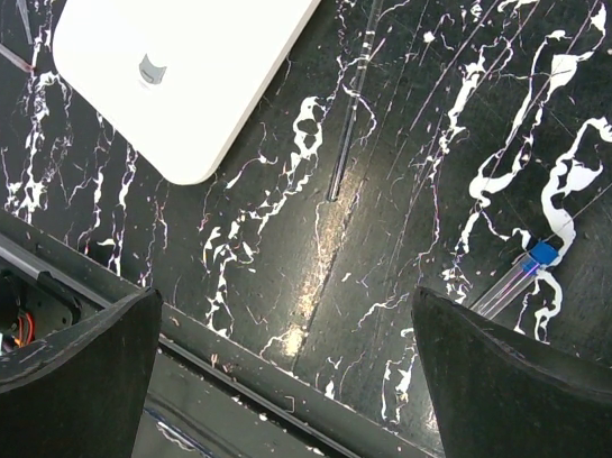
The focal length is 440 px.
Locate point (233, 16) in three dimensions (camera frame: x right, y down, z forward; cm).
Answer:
(-5.6, -16.2, 33.8)

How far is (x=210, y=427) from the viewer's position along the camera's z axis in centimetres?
36.8

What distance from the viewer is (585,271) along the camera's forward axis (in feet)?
0.833

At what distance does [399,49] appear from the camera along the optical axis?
0.293 m

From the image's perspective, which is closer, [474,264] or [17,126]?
[474,264]

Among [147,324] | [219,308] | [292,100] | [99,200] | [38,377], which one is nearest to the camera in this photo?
[38,377]

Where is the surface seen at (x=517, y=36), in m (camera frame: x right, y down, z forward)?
(0.124, -0.113, 0.264)

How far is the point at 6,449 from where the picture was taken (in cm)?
6.5

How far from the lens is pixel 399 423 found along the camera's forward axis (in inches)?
11.88

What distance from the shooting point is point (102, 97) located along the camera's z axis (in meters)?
0.390

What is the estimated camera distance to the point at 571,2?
253 mm

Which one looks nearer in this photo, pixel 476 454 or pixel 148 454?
pixel 476 454

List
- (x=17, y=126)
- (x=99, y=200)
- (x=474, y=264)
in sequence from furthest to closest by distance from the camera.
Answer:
(x=17, y=126) > (x=99, y=200) > (x=474, y=264)

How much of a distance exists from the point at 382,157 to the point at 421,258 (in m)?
0.072

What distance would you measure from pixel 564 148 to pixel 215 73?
0.249m

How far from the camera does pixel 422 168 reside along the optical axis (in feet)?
0.950

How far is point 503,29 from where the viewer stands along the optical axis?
0.267 m

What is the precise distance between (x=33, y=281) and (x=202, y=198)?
0.773 ft

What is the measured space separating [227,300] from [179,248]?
6.4 centimetres

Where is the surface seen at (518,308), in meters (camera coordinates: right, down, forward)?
(0.129, 0.048, 0.269)

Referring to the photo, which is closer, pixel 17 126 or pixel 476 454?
pixel 476 454

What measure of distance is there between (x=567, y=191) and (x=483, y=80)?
8.3 centimetres

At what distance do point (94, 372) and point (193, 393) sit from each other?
0.303 metres
